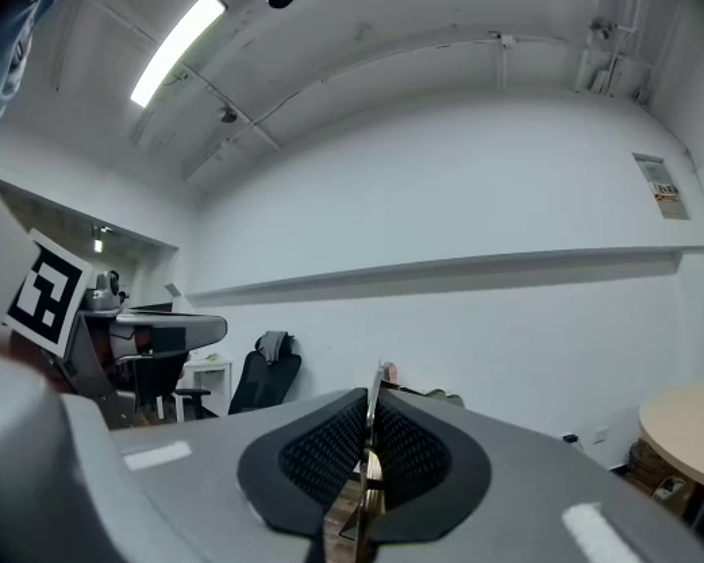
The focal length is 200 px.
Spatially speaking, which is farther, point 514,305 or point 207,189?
point 207,189

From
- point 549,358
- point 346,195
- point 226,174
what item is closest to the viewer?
point 549,358

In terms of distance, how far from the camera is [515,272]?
0.99 meters

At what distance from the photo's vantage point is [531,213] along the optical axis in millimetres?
873

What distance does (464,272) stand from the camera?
113.3 centimetres

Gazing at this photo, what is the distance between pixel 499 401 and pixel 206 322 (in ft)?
4.44

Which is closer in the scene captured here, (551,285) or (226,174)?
(551,285)

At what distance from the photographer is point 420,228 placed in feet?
3.79

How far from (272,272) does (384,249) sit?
95.1 cm

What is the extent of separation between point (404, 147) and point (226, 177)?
2612mm

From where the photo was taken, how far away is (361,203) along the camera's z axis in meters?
1.40

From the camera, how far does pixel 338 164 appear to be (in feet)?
5.32

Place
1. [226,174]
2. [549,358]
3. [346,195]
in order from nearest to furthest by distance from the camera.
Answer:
[549,358] → [346,195] → [226,174]

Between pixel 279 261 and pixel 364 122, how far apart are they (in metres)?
1.48

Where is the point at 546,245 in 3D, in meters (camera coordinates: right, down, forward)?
(1.024, -0.216, 0.803)

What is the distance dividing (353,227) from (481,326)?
1.03 metres

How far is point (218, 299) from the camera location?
2248 mm

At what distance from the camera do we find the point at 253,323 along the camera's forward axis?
6.091 feet

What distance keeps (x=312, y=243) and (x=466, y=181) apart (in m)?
1.13

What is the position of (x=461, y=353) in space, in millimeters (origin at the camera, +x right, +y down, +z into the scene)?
(630, 414, 1034)

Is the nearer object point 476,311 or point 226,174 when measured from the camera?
point 476,311

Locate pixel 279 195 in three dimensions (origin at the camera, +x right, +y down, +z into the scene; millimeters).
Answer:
(-710, -833, 1878)

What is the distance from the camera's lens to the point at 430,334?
1.14 metres
